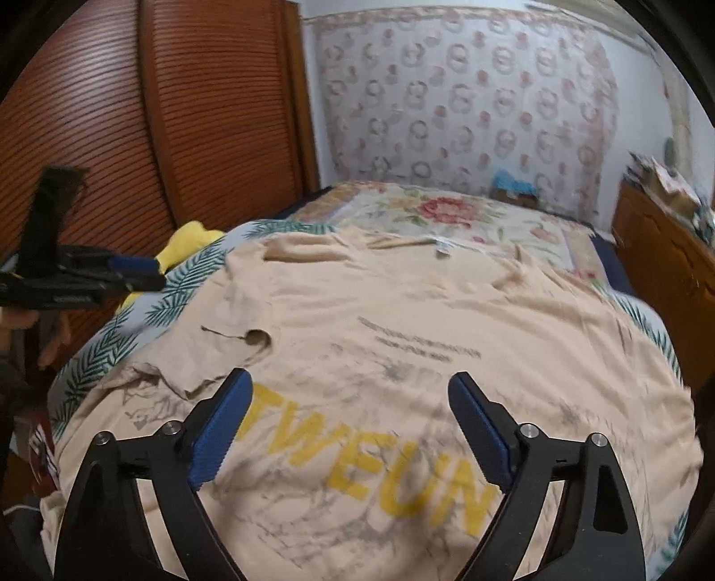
Q: Distance from camera: which is greater, the spot at pixel (317, 491) or the spot at pixel (517, 306)?
A: the spot at pixel (317, 491) B: the spot at pixel (517, 306)
A: B
Q: 0.13 metres — is the spot at pixel (140, 358) closer than that to the camera?
A: No B: Yes
A: A
Q: Which sits in front relative to the camera, the spot at pixel (136, 391) or the spot at pixel (414, 88)?
A: the spot at pixel (136, 391) B: the spot at pixel (414, 88)
A: A
Q: I need to know if the spot at pixel (353, 210) is closer than 0.65 metres to the camera.
A: No B: Yes
A: A
